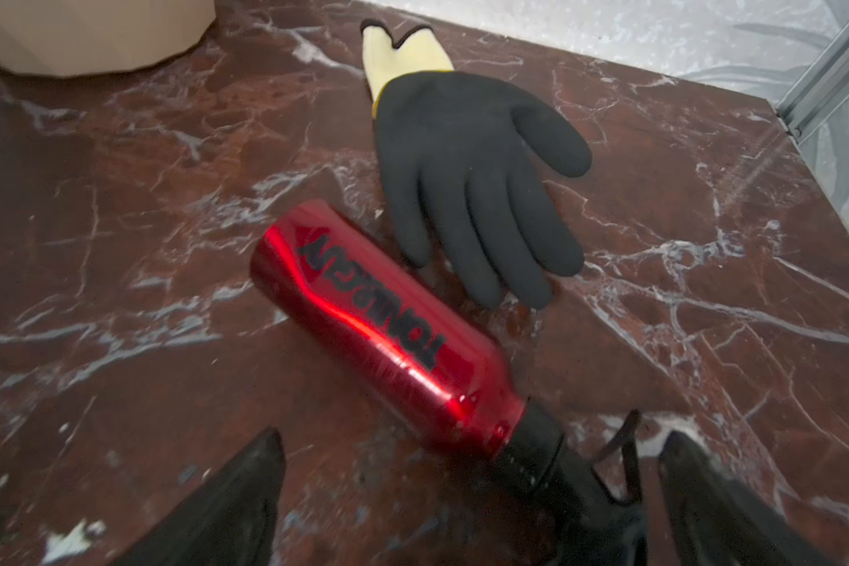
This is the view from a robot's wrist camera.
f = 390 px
### Compute the distance along the gripper's forward axis from the finger tips to the red bottle seen at (x=382, y=321).
About 5.2 centimetres along the axis.

### Which side of the fingers is the red bottle seen at (x=382, y=321) on, and how far over?
Maybe 3.3 centimetres left.

